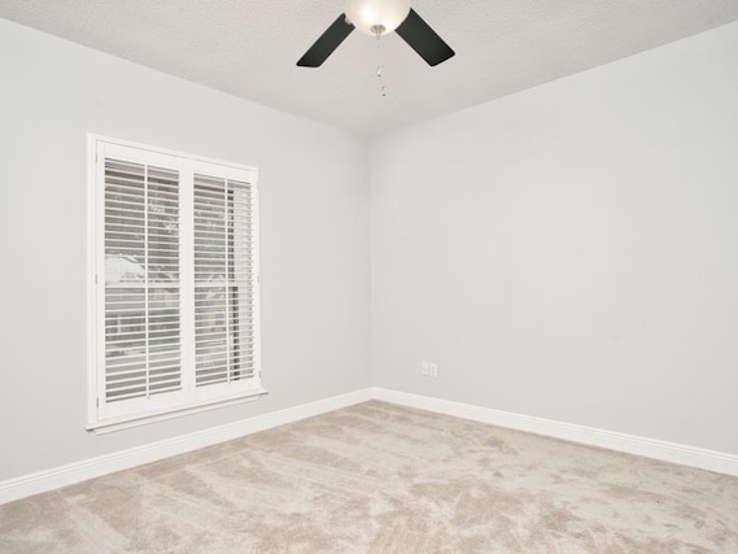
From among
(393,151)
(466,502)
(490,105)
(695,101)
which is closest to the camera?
(466,502)

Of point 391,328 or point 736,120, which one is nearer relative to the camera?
point 736,120

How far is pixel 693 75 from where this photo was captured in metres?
3.02

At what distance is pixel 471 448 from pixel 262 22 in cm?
313

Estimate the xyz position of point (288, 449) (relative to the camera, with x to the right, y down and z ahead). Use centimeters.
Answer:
(-59, 126, 337)

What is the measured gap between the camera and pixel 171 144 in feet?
11.0

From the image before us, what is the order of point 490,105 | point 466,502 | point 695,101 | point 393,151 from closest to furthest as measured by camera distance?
1. point 466,502
2. point 695,101
3. point 490,105
4. point 393,151

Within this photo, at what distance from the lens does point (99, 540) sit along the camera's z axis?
2.16 meters

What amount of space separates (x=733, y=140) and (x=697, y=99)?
13.9 inches

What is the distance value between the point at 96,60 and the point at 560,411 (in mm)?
4129

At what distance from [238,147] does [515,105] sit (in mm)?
2317

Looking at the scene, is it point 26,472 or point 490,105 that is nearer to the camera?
point 26,472

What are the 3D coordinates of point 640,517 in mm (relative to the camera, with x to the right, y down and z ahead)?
(1366, 1210, 2364)

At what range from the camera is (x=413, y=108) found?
412 cm

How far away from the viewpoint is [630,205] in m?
3.26

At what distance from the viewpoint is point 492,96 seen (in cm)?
390

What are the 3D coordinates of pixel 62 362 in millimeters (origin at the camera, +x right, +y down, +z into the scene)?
(-1892, 529, 2810)

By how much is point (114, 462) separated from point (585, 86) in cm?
422

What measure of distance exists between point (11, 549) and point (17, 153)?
6.95 feet

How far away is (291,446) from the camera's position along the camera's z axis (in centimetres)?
342

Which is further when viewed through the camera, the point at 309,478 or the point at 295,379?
the point at 295,379

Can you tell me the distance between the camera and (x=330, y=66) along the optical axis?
3305mm

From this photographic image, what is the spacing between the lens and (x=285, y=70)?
334 centimetres
